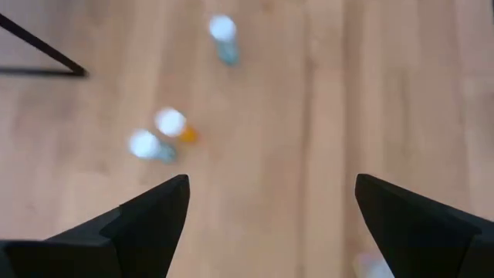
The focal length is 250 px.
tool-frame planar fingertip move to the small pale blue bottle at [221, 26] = Left: 3.9 centimetres; up: 7.9 centimetres.
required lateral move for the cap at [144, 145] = Left.
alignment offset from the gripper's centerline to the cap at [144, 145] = Left: 11.2 centimetres; down: 3.1 centimetres.
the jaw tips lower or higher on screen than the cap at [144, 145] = Lower.
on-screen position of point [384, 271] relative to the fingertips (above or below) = Below.
